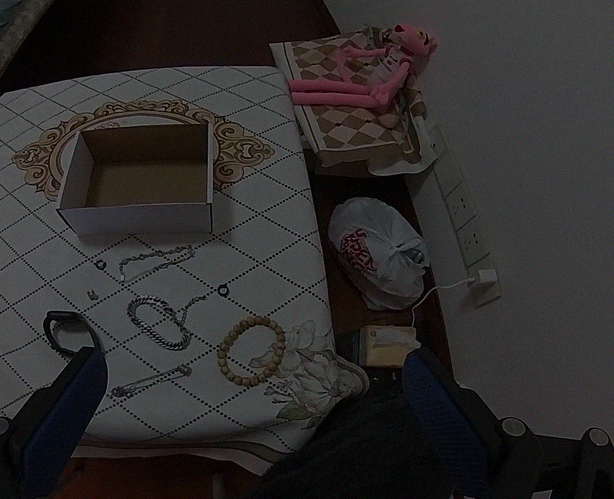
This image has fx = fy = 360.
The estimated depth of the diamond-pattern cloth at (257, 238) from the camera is 43.4 centimetres.
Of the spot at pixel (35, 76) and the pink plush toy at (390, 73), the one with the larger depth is the spot at pixel (35, 76).
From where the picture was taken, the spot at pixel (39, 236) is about 36.5 centimetres away.
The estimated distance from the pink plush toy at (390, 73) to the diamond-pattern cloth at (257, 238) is 64.2 centimetres.
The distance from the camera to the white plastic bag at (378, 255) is 76.5 centimetres.
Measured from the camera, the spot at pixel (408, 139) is 88.2 centimetres away.
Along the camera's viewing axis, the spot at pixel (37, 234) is 36.6 centimetres out.
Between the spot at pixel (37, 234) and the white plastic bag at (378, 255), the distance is 64.5 centimetres.
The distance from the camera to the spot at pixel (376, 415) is 35.2 centimetres.
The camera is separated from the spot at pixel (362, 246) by 76.7 centimetres.
